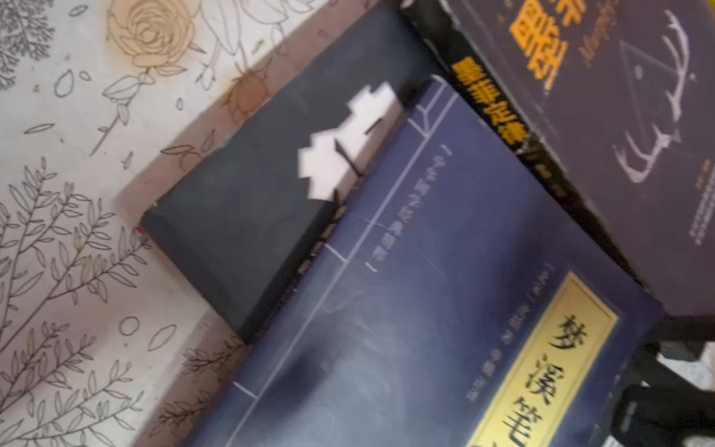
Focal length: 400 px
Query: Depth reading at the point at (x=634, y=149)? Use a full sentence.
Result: The distance between the lens and the point at (x=634, y=149) is 191 mm.
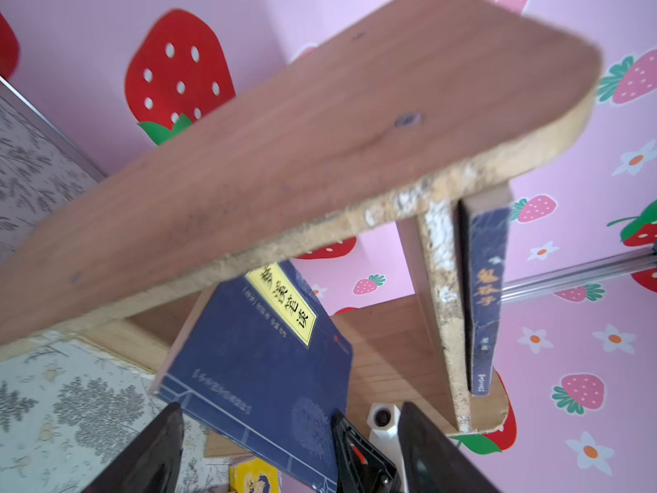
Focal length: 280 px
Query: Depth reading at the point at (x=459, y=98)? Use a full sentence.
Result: The distance between the lens and the point at (x=459, y=98) is 111 mm.
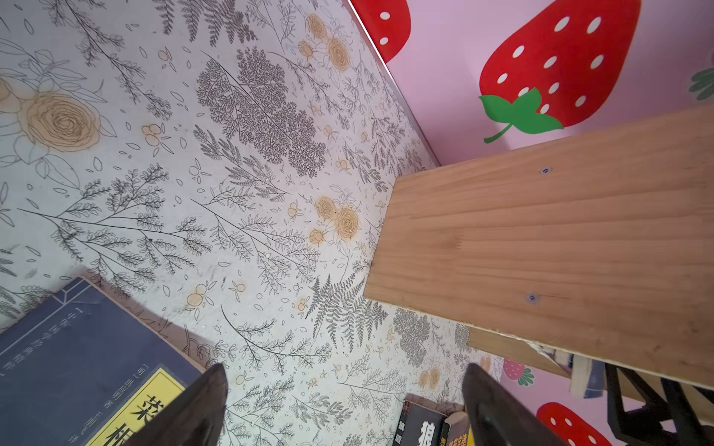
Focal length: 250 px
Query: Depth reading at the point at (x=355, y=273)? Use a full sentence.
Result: The distance between the lens and the point at (x=355, y=273) is 364 mm.
